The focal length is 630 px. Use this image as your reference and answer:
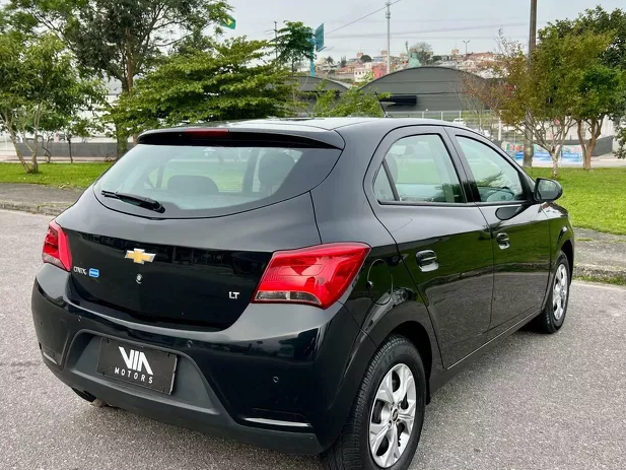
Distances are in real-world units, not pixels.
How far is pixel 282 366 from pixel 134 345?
66 cm

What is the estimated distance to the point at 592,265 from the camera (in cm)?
670

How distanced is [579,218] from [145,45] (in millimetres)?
25466

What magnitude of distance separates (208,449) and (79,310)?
0.91m

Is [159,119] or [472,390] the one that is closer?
[472,390]

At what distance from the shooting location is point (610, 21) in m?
31.4

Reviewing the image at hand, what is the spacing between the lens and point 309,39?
91.0 feet

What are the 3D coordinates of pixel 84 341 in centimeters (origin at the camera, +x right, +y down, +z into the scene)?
(-98, 46, 273)

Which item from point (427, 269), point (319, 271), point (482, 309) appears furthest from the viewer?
point (482, 309)

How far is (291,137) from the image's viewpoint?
109 inches

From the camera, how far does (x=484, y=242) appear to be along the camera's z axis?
11.1 feet

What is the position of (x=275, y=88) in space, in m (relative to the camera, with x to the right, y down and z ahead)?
(-1.10, -4.30, 18.83)

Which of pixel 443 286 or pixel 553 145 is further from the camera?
pixel 553 145

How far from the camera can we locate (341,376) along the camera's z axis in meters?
2.35

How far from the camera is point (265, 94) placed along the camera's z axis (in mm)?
18795

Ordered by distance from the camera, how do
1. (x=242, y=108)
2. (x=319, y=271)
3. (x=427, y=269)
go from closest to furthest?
(x=319, y=271), (x=427, y=269), (x=242, y=108)

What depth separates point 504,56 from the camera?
66.7 ft

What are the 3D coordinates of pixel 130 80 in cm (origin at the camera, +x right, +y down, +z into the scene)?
(-876, -739, 3081)

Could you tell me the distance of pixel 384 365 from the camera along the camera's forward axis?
2.54 metres

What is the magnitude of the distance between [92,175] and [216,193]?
60.2 ft

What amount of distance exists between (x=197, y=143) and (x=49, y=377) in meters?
1.89

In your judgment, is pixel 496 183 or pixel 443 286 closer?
pixel 443 286

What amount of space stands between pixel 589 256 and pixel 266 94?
1324 cm
